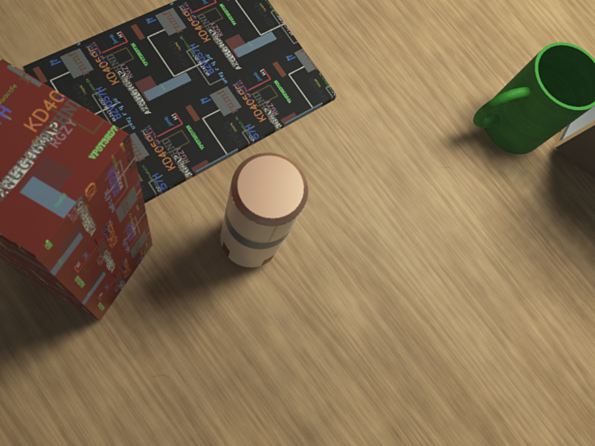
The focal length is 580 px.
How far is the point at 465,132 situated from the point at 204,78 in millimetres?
267

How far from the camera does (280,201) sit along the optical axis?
15.27 inches

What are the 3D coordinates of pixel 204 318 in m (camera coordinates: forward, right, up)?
(0.488, -0.078, -0.081)

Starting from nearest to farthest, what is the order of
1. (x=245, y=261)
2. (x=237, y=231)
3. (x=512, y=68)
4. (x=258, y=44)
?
(x=237, y=231)
(x=245, y=261)
(x=258, y=44)
(x=512, y=68)

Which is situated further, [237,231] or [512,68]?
[512,68]

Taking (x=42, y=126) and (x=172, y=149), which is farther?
(x=172, y=149)

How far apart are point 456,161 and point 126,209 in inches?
13.65

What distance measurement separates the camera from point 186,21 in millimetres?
559

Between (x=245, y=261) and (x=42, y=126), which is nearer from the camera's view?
(x=42, y=126)

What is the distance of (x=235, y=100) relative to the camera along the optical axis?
543 millimetres

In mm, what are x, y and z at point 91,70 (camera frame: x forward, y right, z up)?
(526, -187, 139)

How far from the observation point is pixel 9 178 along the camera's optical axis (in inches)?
10.90

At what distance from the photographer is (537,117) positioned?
0.529 meters

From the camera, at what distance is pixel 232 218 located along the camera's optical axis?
41.3 centimetres

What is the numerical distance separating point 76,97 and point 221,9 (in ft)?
0.543

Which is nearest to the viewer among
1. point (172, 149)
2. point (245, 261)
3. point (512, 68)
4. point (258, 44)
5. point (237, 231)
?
point (237, 231)

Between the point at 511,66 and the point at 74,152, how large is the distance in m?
0.500

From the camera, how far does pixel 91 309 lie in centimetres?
42.4

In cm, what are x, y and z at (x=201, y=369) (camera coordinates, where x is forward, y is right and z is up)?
(47.6, -7.9, -12.0)

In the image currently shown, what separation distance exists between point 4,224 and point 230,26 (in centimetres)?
36.1

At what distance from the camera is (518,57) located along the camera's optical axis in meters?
0.632

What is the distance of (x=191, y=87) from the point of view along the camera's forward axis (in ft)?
1.769

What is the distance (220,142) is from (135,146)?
75 millimetres
